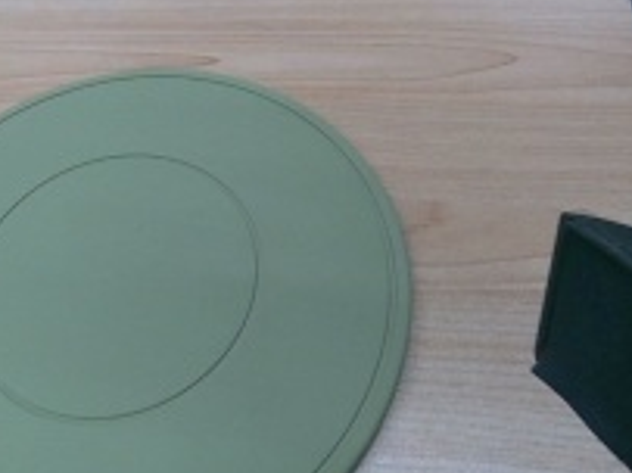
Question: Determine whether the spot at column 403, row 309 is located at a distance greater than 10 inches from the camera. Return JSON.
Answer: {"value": false}

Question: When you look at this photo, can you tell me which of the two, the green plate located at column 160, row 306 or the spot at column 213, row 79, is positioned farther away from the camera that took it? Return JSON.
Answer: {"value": "spot at column 213, row 79"}

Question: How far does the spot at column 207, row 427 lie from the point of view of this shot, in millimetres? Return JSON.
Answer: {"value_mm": 161}

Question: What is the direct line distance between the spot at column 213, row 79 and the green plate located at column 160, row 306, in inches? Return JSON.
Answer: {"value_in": 3.3}

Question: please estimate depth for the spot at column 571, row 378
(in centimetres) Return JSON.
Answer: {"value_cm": 9.6}

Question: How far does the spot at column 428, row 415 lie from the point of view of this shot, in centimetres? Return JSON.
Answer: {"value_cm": 16.9}

